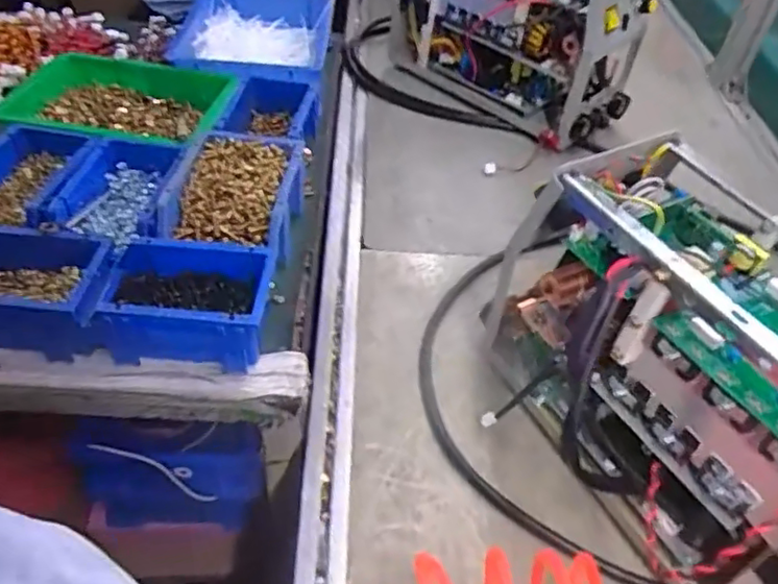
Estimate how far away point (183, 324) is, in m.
0.56
